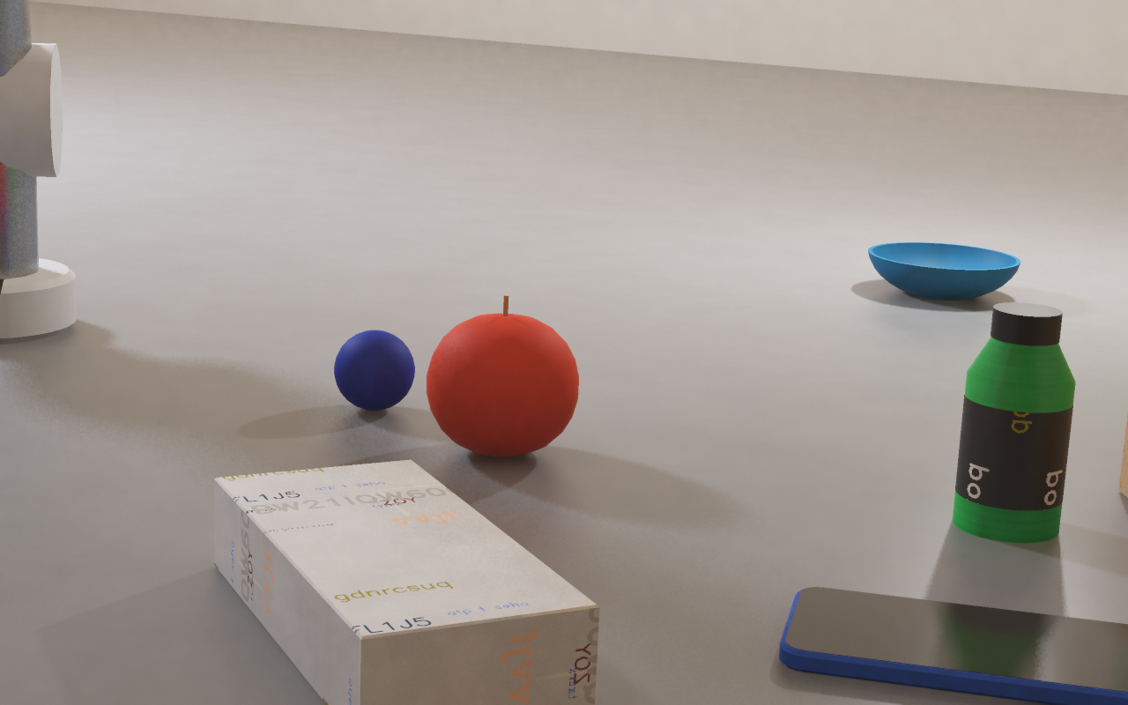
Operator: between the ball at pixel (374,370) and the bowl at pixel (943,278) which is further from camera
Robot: The bowl.
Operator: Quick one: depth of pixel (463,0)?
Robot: 3.83 metres.
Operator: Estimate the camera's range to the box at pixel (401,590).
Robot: 0.62 metres.
